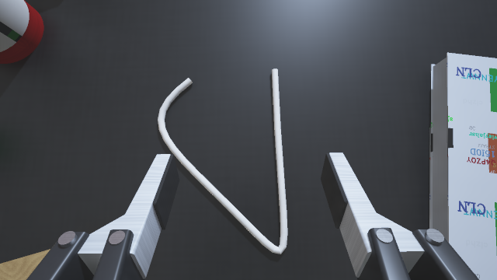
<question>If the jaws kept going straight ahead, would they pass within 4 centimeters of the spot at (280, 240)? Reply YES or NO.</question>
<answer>NO.</answer>
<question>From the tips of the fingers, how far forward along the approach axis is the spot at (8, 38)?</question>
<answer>~11.9 centimeters.</answer>
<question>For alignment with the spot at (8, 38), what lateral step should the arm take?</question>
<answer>18.5 centimeters to the left.</answer>
